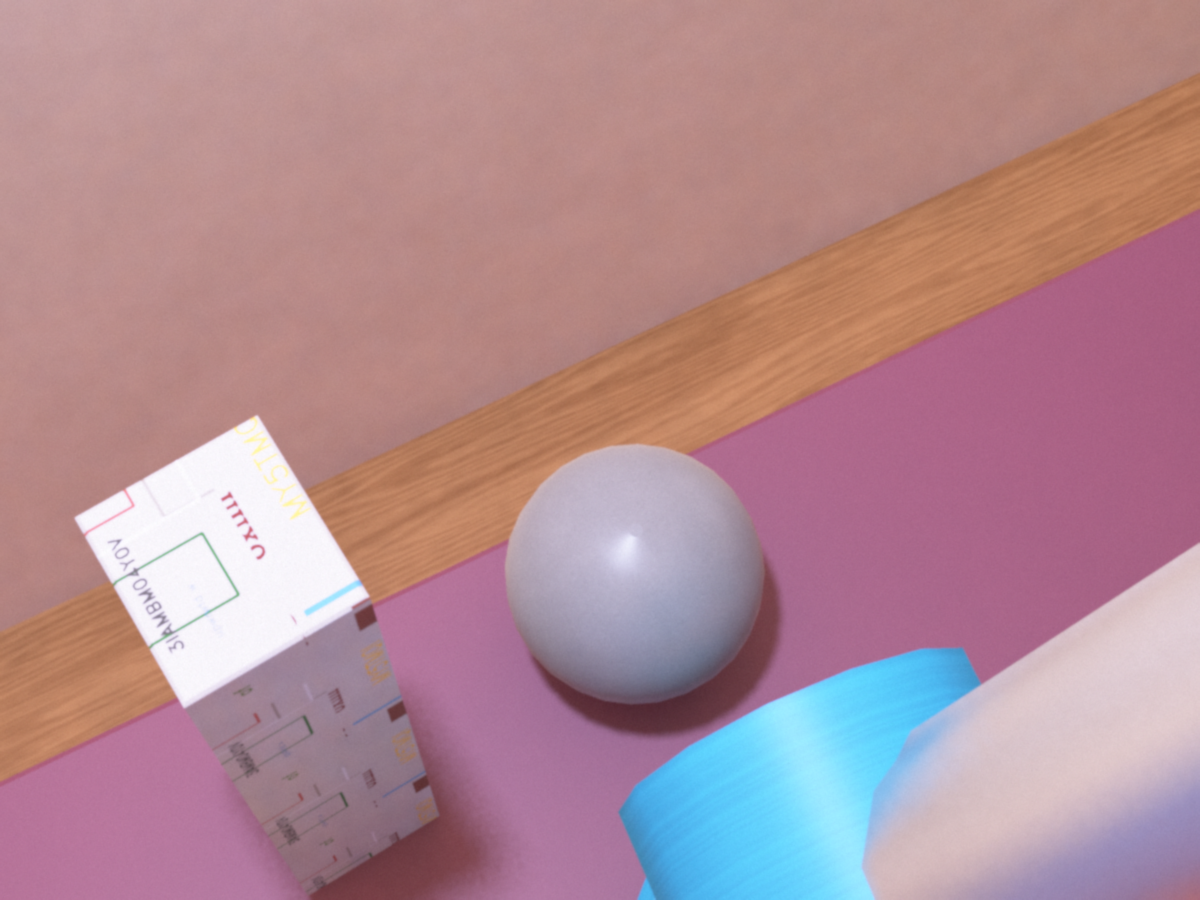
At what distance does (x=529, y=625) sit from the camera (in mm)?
571

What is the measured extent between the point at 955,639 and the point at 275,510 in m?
0.245

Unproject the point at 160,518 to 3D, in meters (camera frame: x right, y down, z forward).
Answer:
(-0.083, 0.013, 0.431)

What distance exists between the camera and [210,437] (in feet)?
4.171

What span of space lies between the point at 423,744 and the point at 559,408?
2.694 feet

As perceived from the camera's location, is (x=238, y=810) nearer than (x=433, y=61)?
Yes

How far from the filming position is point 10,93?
90.9 cm

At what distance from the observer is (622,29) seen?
43.13 inches

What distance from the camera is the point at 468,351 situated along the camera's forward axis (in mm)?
1336

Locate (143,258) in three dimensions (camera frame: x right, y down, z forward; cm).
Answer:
(-21.4, -9.0, 106.8)

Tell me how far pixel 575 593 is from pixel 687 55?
0.639m

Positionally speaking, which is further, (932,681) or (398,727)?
(398,727)

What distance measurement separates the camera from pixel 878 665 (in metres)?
0.469

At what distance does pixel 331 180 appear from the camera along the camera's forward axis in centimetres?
108.9

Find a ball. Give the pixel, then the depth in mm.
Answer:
[634, 574], 553 mm

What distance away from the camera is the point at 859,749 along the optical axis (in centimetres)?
46.0

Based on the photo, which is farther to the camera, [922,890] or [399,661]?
[399,661]

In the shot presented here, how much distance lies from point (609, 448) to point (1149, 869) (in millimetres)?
212
